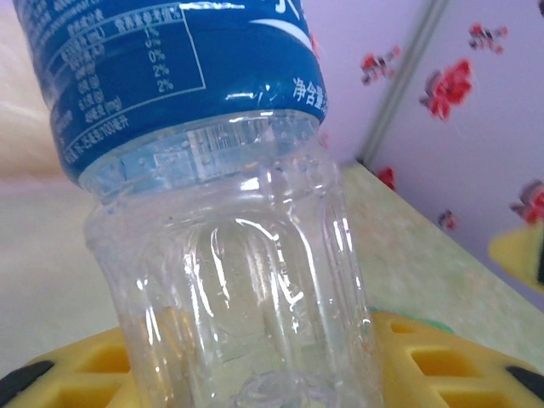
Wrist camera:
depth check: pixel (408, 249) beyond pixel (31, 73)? Yes.
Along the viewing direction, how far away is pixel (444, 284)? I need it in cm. Somewhere near 56.3 cm.
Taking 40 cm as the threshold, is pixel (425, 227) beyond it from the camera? Yes.
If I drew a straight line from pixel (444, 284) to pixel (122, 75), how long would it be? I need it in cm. Around 61.4 cm.
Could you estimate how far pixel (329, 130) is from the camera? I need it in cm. Roughly 70.8 cm from the viewpoint.
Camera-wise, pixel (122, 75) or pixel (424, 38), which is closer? That's pixel (122, 75).
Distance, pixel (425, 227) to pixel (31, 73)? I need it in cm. It's about 66.5 cm.
